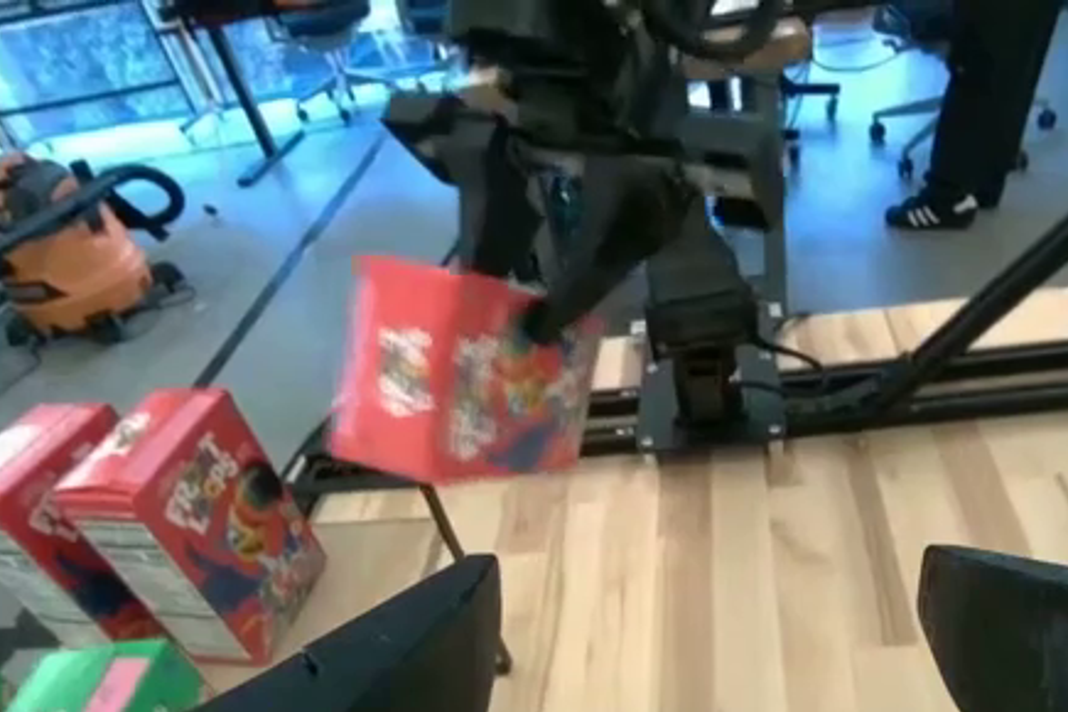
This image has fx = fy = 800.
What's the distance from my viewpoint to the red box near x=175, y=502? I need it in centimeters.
Its depth is about 33 cm.

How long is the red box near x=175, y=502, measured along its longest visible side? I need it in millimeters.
That's around 126 mm.

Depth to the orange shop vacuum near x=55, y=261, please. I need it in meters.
2.92 m.

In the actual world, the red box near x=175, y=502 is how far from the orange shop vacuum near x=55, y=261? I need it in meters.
They're about 3.33 m apart.

